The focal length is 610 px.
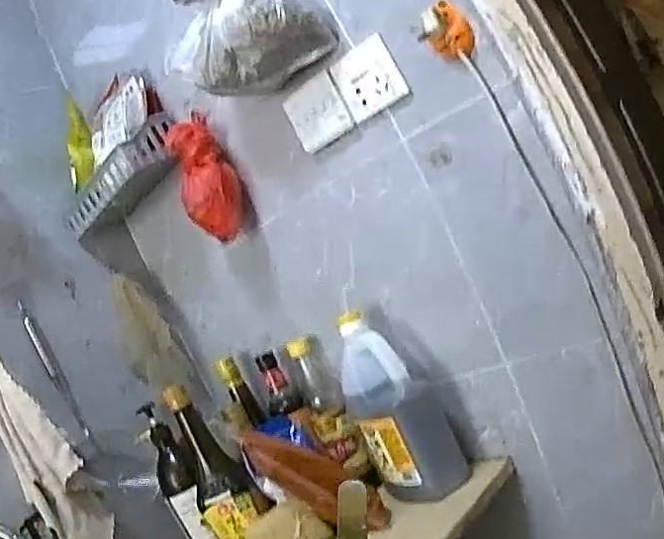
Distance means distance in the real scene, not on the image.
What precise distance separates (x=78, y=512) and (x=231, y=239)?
1.491 feet

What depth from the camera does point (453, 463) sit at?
72.3 cm

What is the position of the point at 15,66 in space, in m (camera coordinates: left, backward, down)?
(0.618, -1.067, -0.447)

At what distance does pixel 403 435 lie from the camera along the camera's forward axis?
707mm

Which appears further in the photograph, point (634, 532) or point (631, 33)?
point (631, 33)

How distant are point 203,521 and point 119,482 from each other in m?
0.175

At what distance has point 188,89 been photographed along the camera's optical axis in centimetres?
92.3

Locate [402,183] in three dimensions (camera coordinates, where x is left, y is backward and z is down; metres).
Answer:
(-0.085, -0.744, -0.108)

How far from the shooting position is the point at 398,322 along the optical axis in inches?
31.45

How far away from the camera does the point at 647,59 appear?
5.212 feet

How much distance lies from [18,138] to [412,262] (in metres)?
0.765

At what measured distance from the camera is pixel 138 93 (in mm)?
934

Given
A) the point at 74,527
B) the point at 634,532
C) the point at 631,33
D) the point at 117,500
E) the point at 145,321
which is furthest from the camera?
the point at 631,33

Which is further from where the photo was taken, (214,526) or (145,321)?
(145,321)

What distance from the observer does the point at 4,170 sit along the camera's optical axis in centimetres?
98.0

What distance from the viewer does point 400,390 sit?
71.9 cm

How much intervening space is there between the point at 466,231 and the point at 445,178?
2.66 inches

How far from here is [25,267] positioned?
946 mm

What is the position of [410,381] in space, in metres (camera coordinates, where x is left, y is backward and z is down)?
(-0.095, -0.724, 0.134)

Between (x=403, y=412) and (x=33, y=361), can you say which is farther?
(x=33, y=361)

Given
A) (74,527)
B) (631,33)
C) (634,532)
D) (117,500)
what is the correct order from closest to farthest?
(634,532) → (74,527) → (117,500) → (631,33)

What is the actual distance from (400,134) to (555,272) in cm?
24.5

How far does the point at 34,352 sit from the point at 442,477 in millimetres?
665
